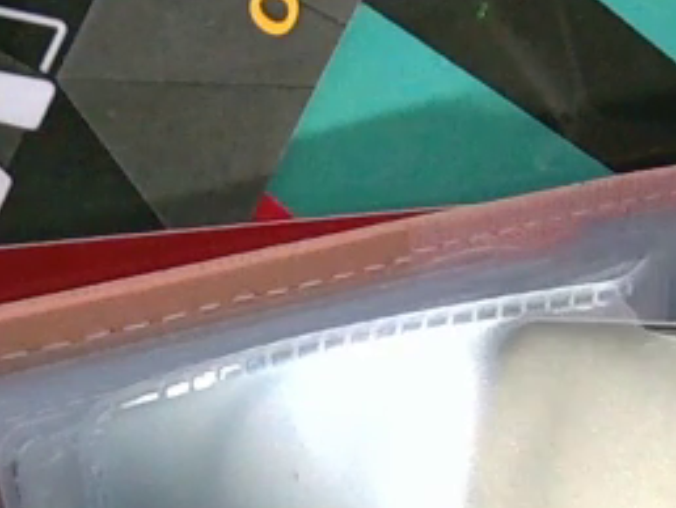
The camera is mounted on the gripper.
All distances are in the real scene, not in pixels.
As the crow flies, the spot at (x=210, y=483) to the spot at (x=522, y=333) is 0.029 m.
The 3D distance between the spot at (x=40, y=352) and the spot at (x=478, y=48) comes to 0.046 m.
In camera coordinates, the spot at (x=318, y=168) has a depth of 0.090 m.
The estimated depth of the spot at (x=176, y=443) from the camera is 0.078 m.
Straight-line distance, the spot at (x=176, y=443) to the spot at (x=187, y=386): 0.005 m.
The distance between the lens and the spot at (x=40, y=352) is 0.077 m.
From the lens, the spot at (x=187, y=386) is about 0.078 m away.
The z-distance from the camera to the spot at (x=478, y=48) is 0.094 m.
